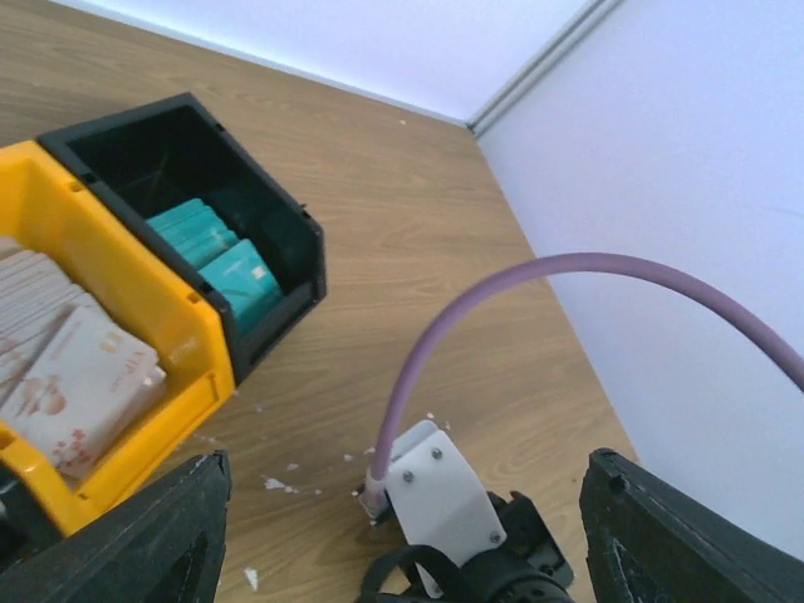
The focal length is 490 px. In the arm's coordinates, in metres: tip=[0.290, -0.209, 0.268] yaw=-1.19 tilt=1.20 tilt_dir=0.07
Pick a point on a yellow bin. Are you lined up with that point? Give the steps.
Yellow bin: at (52, 214)
Going straight down, the gripper lands: below the image
Gap right in the image ~ -0.102 m
Gap up in the image ~ 0.187 m
Image right, in the arm's axes = (cos(yaw), sin(yaw)) = (cos(-1.19), sin(-1.19)) = (0.372, -0.928)
Image up, in the arm's axes = (-sin(yaw), cos(yaw)) = (0.928, 0.372)
Move = gap right * image right + gap up * image up = -0.102 * (0.372, -0.928) + 0.187 * (0.928, 0.372) = (0.136, 0.164) m
New position = tip + move = (0.290, -0.209) + (0.136, 0.164) = (0.426, -0.045) m
Distance to move = sqrt(0.136**2 + 0.164**2) = 0.213 m
Lined up (within 0.02 m)? 0.213 >= 0.02, so no
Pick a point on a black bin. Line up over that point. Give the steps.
Black bin: at (148, 157)
Going straight down, the gripper lands: below the image
Gap right in the image ~ -0.071 m
Gap up in the image ~ 0.285 m
Image right, in the arm's axes = (cos(yaw), sin(yaw)) = (cos(-1.19), sin(-1.19)) = (0.372, -0.928)
Image up, in the arm's axes = (-sin(yaw), cos(yaw)) = (0.928, 0.372)
Move = gap right * image right + gap up * image up = -0.071 * (0.372, -0.928) + 0.285 * (0.928, 0.372) = (0.238, 0.172) m
New position = tip + move = (0.290, -0.209) + (0.238, 0.172) = (0.528, -0.037) m
Distance to move = sqrt(0.238**2 + 0.172**2) = 0.294 m
Lined up to begin with (within 0.02 m)? 0.294 >= 0.02, so no
